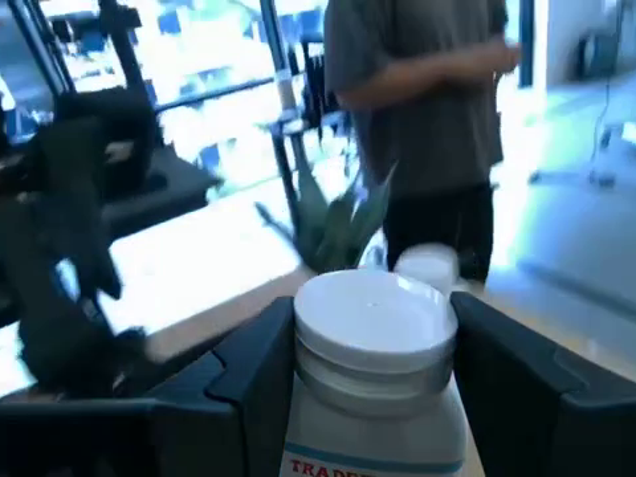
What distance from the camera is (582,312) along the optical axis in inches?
67.50

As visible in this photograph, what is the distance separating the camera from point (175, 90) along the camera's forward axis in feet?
11.059

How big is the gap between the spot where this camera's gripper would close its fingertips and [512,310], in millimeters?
287

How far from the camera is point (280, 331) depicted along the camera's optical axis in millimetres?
84

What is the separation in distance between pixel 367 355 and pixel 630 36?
5.165 m

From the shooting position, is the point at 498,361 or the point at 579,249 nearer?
the point at 498,361

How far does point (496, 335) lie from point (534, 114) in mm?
4919

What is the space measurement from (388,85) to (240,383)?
89.4 cm

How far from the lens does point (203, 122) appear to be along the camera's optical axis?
3505 mm

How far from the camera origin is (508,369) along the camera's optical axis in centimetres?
7.2

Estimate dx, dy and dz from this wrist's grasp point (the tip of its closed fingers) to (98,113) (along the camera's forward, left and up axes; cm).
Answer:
(11.0, 12.4, 8.2)

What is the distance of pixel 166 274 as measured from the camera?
274.0 centimetres

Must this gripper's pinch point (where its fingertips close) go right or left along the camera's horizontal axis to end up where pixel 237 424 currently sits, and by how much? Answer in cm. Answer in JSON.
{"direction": "left", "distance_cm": 2.6}

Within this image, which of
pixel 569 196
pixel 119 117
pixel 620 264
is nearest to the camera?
pixel 119 117

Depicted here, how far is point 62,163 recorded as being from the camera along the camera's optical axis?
0.711 feet

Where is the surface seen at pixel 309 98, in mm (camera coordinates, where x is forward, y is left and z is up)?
(2349, 44, 762)

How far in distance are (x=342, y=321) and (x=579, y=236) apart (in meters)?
2.548

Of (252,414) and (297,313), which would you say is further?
(297,313)

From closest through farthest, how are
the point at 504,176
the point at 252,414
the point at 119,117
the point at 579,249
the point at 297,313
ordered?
the point at 252,414, the point at 297,313, the point at 119,117, the point at 579,249, the point at 504,176

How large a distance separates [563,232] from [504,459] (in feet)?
8.437

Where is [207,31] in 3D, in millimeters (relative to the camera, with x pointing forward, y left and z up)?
(3273, 833, 1568)

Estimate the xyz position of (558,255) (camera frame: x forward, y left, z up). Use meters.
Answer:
(2.116, -1.216, -0.084)

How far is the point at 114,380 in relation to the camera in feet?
1.706

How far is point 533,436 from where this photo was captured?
6.5cm

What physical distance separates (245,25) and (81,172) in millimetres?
3525

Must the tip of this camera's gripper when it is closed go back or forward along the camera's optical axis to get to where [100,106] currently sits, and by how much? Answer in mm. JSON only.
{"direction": "forward", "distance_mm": 111}

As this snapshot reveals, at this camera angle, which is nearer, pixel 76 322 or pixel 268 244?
pixel 76 322
